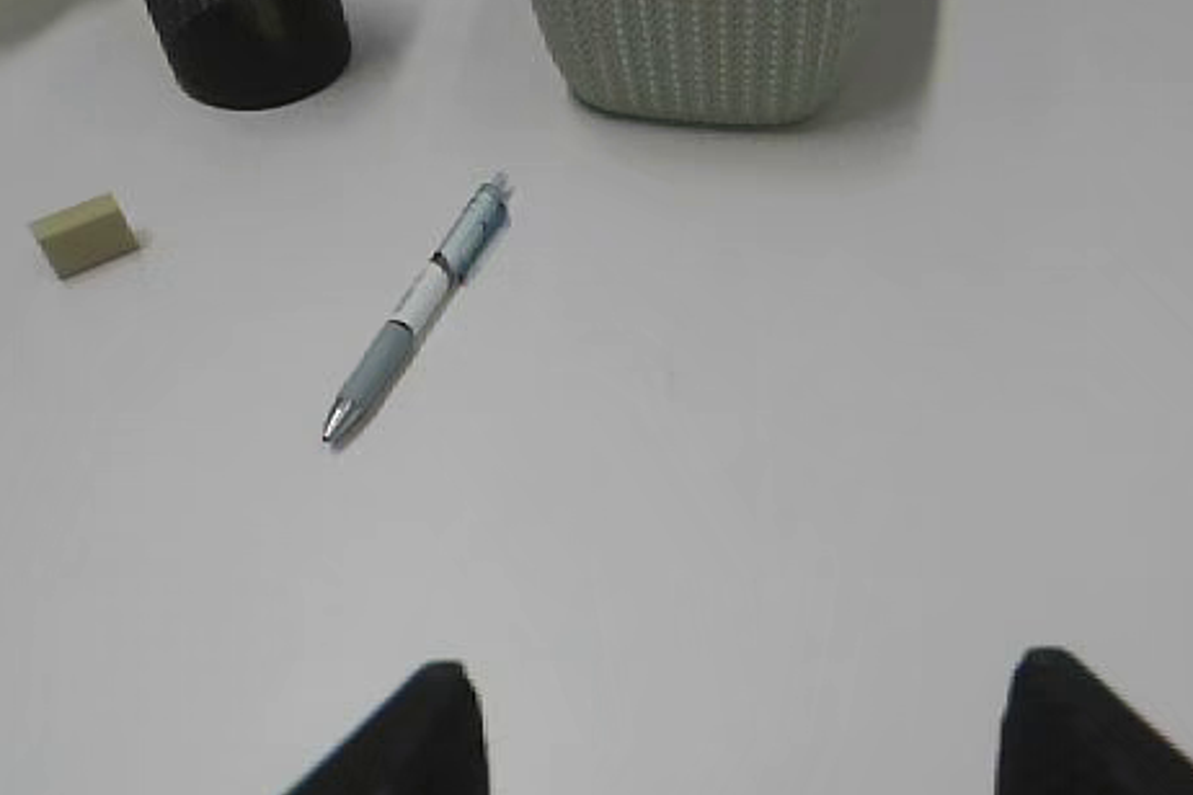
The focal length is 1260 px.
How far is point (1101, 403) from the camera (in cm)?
44.7
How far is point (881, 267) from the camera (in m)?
0.490
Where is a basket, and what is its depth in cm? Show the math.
Pixel: (752, 47)
Edge pixels: (540, 21), (863, 21)
Size in the image = 863 − 540 = 323 px
Physical size ≈ 13.1 cm
Depth = focal length × physical size ÷ size in the image = 1260 × 13.1 ÷ 323 = 51.1 cm
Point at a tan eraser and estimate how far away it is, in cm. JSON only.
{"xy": [89, 233], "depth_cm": 47.8}
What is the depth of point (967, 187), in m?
0.519
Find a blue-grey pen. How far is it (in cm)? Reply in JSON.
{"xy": [484, 215], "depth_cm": 49.6}
